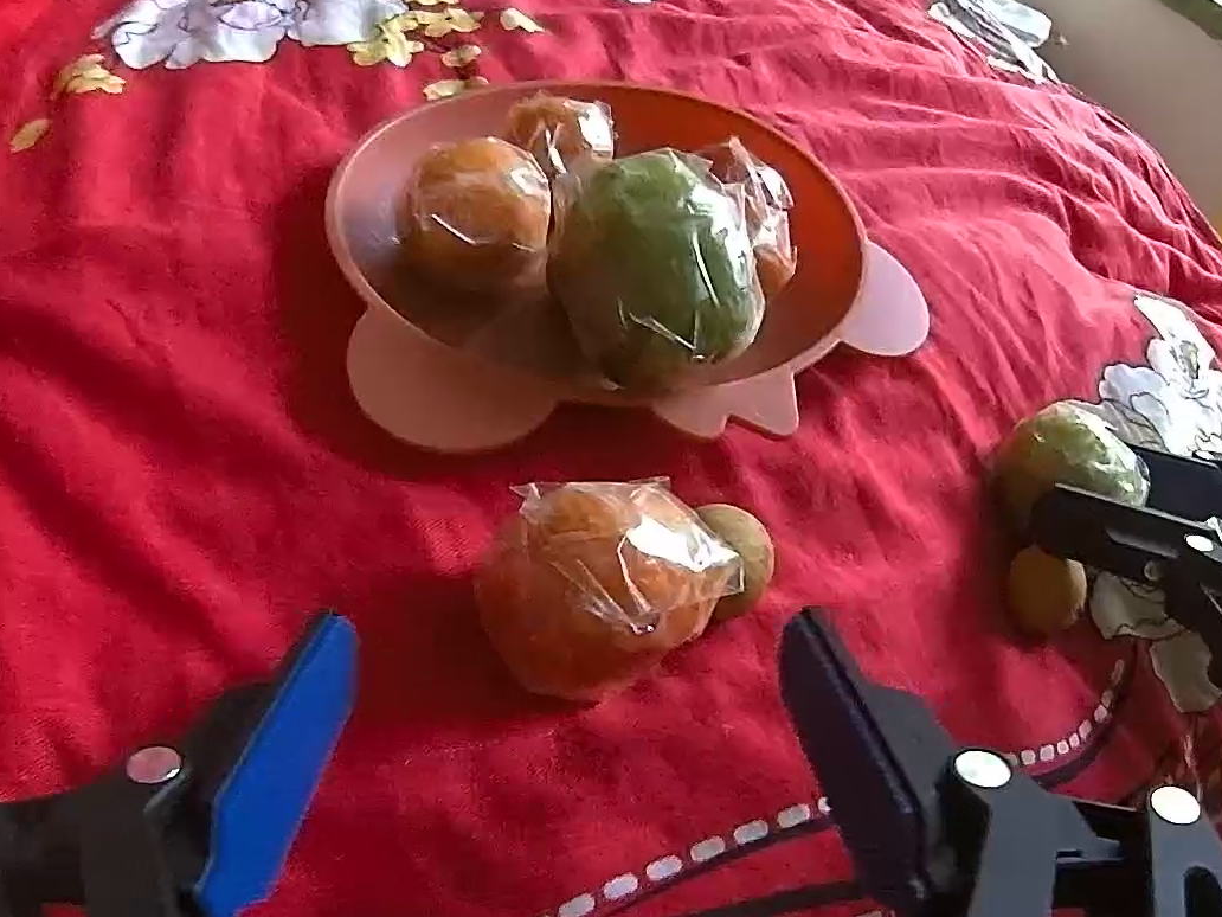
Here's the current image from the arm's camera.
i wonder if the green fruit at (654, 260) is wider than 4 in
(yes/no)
No.
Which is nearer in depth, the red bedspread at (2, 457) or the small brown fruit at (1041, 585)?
The red bedspread.
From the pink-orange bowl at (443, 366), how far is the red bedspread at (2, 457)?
4.2 in.
